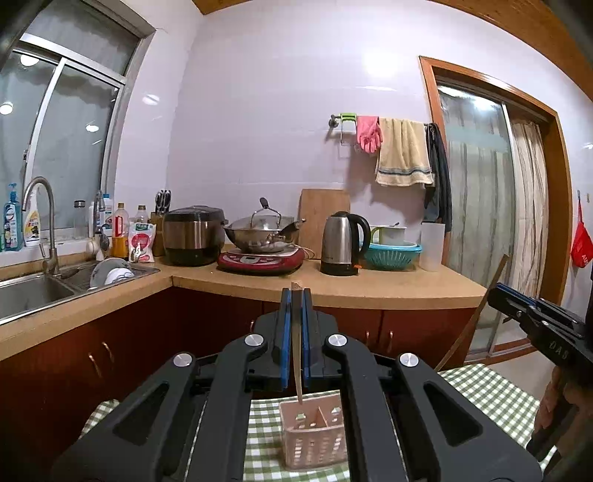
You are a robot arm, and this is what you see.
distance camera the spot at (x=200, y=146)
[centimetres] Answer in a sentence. The distance between the lens and the spot at (x=200, y=146) is 127.4 cm.
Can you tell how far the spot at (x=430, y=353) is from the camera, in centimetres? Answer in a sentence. The spot at (x=430, y=353) is at a depth of 59.1 cm.
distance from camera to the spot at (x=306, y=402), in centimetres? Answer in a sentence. From where the picture was taken, the spot at (x=306, y=402) is about 26.8 cm away.
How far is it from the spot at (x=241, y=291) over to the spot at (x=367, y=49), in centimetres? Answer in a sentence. Between the spot at (x=241, y=291) and the spot at (x=367, y=49), the distance is 154.0 cm.
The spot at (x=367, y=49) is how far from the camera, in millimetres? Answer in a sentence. Measured from the camera, the spot at (x=367, y=49) is 1024 mm away.
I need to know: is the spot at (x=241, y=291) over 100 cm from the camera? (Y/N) N
